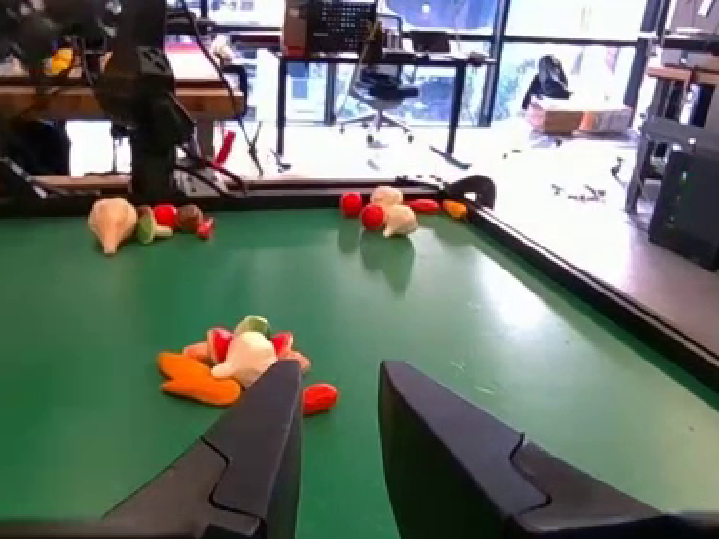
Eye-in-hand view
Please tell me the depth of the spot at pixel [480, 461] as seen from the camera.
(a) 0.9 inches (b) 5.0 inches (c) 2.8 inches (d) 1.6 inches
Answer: (c)
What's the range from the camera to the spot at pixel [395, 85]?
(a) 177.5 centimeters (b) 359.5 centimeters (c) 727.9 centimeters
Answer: (b)
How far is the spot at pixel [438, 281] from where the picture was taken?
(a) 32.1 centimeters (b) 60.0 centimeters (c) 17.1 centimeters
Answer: (b)
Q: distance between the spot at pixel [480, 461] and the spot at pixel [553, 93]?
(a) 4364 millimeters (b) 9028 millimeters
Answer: (a)
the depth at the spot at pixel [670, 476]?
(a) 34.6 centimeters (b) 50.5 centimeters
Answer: (a)
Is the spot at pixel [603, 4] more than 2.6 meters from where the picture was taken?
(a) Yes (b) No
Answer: (a)
